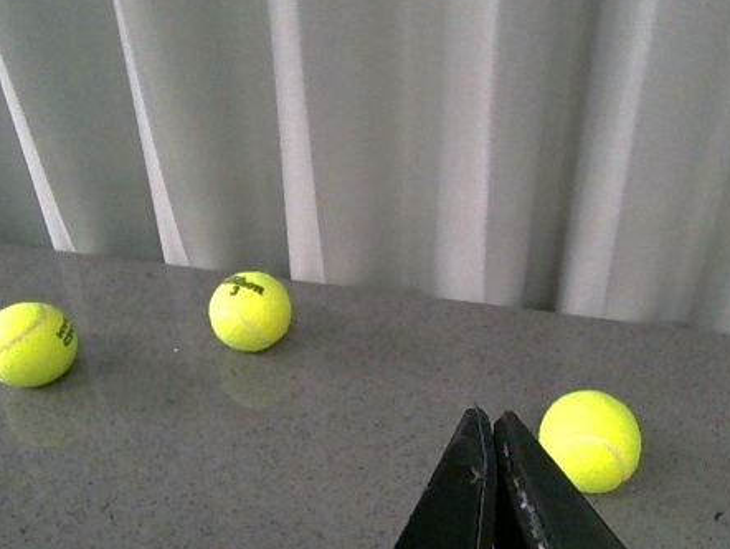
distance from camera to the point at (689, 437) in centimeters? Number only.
48.0
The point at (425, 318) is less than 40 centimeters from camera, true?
no
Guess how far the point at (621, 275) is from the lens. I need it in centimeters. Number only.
59.8
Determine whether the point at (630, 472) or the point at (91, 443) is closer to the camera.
point at (630, 472)
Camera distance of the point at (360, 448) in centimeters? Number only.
48.5
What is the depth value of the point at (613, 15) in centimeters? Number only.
50.0
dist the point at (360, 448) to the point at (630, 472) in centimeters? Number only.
18.9
